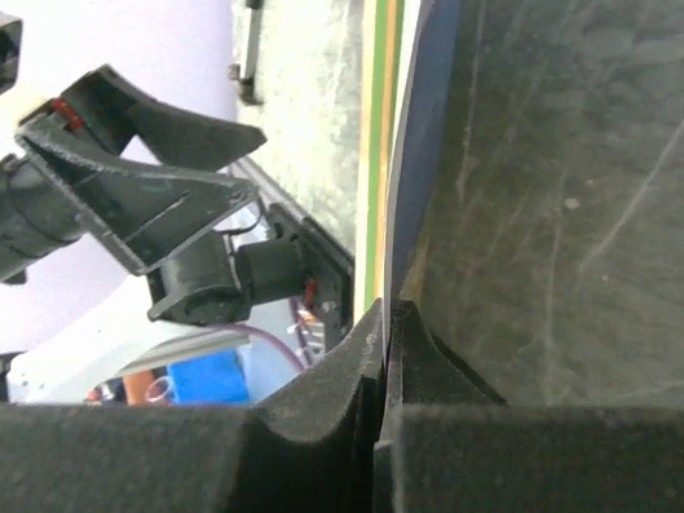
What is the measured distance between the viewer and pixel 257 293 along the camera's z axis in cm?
55.3

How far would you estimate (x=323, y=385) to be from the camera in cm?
8.9

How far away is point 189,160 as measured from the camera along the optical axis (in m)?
0.43

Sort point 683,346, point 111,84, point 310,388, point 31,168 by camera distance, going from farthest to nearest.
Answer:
1. point 111,84
2. point 31,168
3. point 683,346
4. point 310,388

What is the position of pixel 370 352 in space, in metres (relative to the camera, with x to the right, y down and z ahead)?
(0.005, 0.017, 0.103)

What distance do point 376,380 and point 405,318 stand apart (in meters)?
0.04

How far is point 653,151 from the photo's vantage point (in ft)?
0.68

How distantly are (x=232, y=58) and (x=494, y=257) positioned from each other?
56.7 centimetres

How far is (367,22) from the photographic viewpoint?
0.37 m

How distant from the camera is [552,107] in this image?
253mm

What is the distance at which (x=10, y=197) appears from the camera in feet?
1.20

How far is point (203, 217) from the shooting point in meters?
0.35

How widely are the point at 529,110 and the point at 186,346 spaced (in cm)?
72.6

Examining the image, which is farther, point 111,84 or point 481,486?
point 111,84

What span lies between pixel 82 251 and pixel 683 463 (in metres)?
0.85

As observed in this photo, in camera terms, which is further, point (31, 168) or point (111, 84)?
point (111, 84)

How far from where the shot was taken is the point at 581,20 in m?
0.23

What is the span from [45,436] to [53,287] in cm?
84.3

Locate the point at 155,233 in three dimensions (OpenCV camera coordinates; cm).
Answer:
(-10.9, -1.4, 34.9)

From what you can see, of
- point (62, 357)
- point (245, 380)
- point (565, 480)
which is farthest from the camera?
point (245, 380)

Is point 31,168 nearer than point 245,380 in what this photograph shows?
Yes

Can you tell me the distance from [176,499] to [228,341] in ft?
3.02

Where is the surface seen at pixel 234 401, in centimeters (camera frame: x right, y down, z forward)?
(-17.9, 24.8, 100.1)
